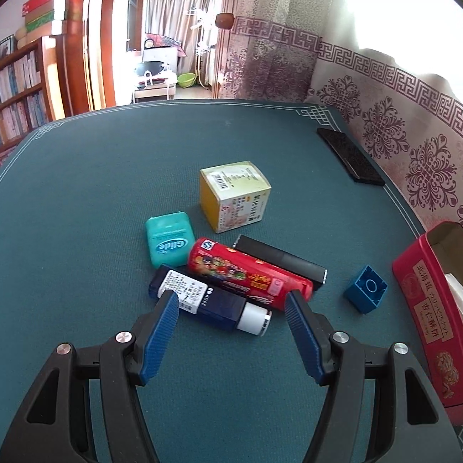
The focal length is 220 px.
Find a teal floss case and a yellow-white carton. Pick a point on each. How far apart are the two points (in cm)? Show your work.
Teal floss case: at (169, 238), depth: about 17.6 cm
Yellow-white carton: at (234, 196), depth: about 17.4 cm
Gap in the image plane: about 6.3 cm
Depth gap = 17.6 - 17.4 = 0.2 cm
Straight-line distance = sqrt(gap in the image plane^2 + depth gap^2) = sqrt(6.3^2 + 0.2^2) = 6.3 cm
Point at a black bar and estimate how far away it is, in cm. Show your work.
Location: (279, 259)
Opposite edges: (238, 237), (323, 281)
Size in the image = sqrt((323 - 238)^2 + (281 - 237)^2) = 96 px
True size: about 8.1 cm
Distance = focal length * true size / size in the image = 220 * 8.1 / 96 = 18.6 cm
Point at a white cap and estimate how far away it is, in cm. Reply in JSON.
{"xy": [254, 319], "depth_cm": 14.0}
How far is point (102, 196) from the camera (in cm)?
21.8
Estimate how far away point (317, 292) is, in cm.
17.9
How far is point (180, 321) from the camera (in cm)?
15.3
